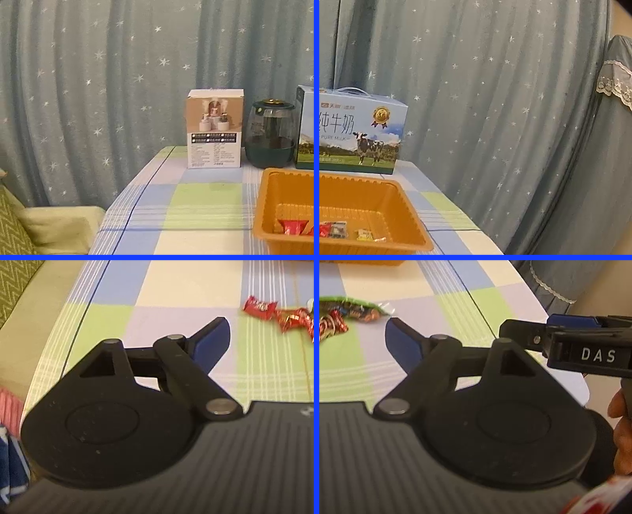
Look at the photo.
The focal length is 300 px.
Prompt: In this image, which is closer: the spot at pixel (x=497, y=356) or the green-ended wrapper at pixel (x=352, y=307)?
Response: The spot at pixel (x=497, y=356).

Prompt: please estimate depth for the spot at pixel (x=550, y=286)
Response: Around 42.8 in.

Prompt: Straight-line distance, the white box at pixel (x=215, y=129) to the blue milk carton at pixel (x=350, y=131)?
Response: Around 13.0 in.

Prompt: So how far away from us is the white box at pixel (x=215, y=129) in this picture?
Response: Around 24.9 in.

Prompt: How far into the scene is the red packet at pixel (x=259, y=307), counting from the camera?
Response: Around 14.1 in.

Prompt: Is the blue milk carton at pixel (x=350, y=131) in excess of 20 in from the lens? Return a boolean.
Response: True

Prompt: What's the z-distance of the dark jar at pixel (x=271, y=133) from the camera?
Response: Around 26.2 in.

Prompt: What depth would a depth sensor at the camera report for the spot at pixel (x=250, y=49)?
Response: Around 28.6 in.

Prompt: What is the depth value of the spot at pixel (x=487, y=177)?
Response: Around 44.2 in.

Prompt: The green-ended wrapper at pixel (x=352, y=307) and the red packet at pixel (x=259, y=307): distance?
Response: Around 4.6 in.

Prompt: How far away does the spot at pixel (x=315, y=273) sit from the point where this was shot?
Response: Around 17.5 in.

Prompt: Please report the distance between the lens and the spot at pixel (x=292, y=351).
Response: Around 13.1 in.

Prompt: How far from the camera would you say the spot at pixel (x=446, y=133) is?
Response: Around 36.6 in.

